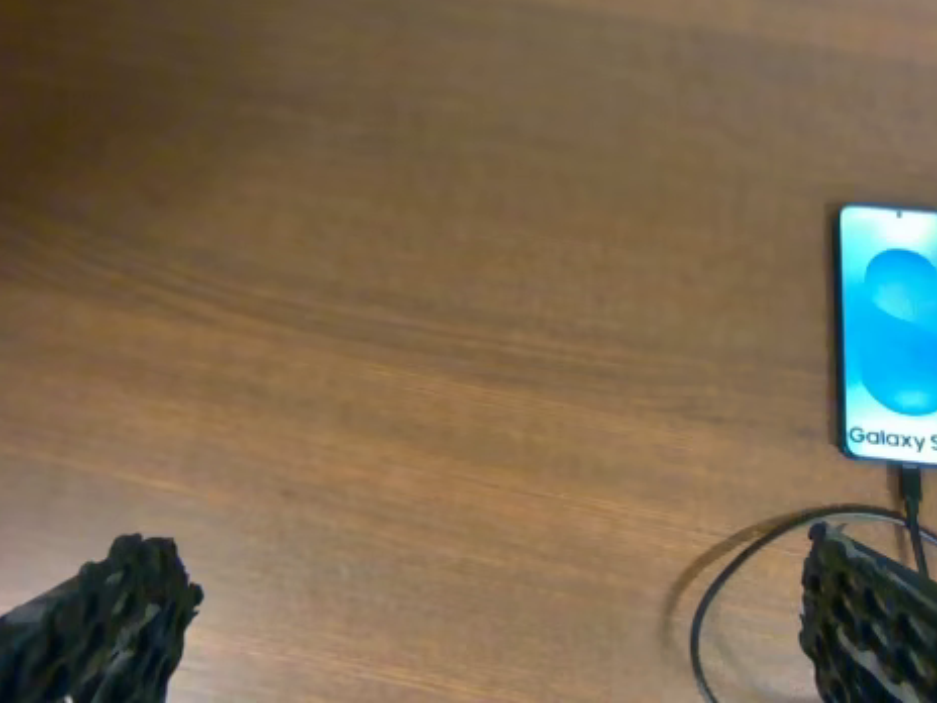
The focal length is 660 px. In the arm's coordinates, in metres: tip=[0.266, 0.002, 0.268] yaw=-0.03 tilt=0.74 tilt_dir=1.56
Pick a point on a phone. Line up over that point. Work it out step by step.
Phone: pixel (909, 396)
Going straight down, the gripper lands at: (504, 544)
Error right in the image ≈ 0.231 m
Error up in the image ≈ 0.082 m
Image right, in the arm's axes = (cos(yaw), sin(yaw)) = (cos(-0.03), sin(-0.03)) = (1.000, -0.030)
Image up, in the arm's axes = (-sin(yaw), cos(yaw)) = (0.030, 1.000)
Move = error right × image right + error up × image up = 0.231 × (1.000, -0.030) + 0.082 × (0.030, 1.000) = (0.233, 0.075) m
New position = tip + move = (0.266, 0.002) + (0.233, 0.075) = (0.499, 0.077) m
Distance to move = √(0.233² + 0.075²) = 0.245 m
Lined up to begin with (within 0.02 m)? 0.245 ≥ 0.02, so no
